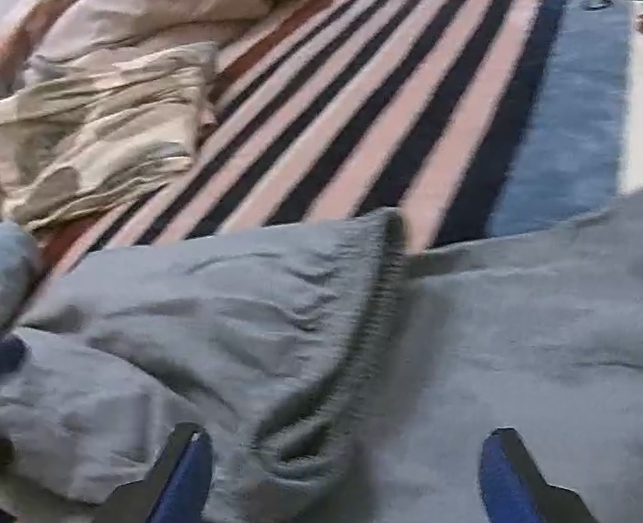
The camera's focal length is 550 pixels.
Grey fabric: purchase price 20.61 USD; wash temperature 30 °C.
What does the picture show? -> A gripper's two blue-and-black fingers are in front of a crumpled grey garment or cloth lying on a striped cover, with other folded fabric at the upper left.
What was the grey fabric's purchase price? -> The grey fabric's purchase price was 20.61 USD.
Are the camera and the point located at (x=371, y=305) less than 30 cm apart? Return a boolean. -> true
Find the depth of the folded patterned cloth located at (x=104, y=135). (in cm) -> approximately 57.1 cm
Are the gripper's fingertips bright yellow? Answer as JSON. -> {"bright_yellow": false, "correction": "The fingertips are blue and black."}
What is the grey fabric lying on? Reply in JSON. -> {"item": "grey fabric", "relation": "on", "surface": "striped cover"}
